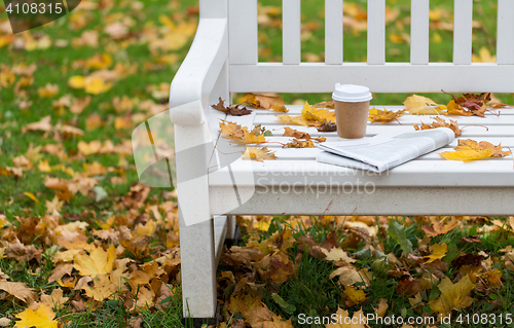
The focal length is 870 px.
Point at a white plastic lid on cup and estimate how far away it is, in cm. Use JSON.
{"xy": [352, 94], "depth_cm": 190.7}
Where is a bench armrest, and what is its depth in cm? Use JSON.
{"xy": [198, 73], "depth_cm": 182.2}
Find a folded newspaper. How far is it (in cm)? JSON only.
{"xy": [384, 149], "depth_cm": 182.7}
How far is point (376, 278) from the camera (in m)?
2.143
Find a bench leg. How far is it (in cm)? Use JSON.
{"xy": [197, 269], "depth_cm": 186.7}
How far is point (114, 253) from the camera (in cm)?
226.9
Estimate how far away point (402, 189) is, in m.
1.793
